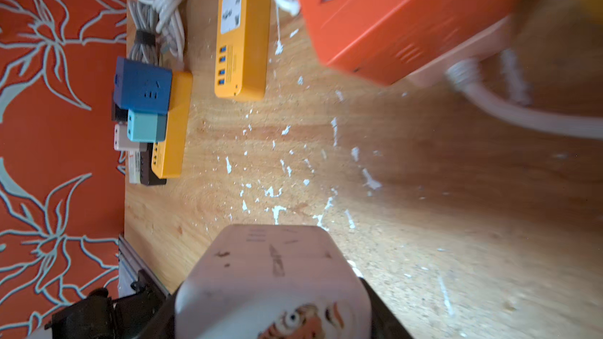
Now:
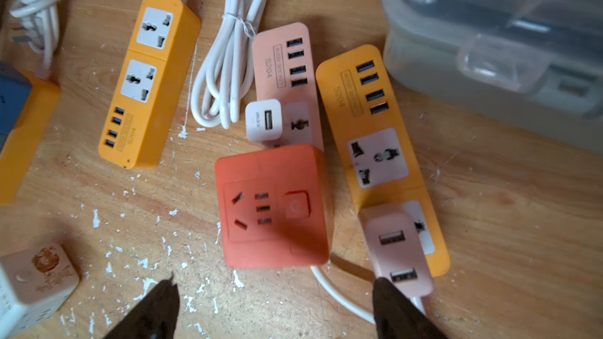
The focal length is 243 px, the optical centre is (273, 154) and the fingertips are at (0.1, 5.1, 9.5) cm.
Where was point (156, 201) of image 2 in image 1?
[269, 126]
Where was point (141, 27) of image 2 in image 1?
out of view
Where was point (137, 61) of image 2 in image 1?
out of view
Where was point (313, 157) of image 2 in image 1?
out of view
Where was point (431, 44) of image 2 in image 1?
out of view
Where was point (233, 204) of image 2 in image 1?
out of view
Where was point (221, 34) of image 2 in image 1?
out of view
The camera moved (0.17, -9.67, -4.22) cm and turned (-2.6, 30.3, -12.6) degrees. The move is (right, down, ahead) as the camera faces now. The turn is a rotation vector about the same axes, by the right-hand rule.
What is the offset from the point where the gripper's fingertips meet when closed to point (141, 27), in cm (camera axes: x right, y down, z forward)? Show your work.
In image 1: out of view, so can't triangulate
Depth by eye ≈ 23.6 cm
Right of the camera ≈ -12.8 cm
Down from the camera ≈ -11.5 cm
Offset = (right, down, depth) - fingertips = (-12.8, -11.5, 23.6) - (0.1, 5.1, 9.5) = (-12.9, -16.6, 14.1) cm
Would the fingertips close on that exact spot? no
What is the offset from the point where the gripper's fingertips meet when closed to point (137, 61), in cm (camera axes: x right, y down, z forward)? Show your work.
In image 1: out of view, so can't triangulate
Depth by eye ≈ 23.5 cm
Right of the camera ≈ -13.1 cm
Down from the camera ≈ -8.3 cm
Offset = (right, down, depth) - fingertips = (-13.1, -8.3, 23.5) - (0.1, 5.1, 9.5) = (-13.2, -13.4, 14.0) cm
Would the fingertips close on that exact spot? no
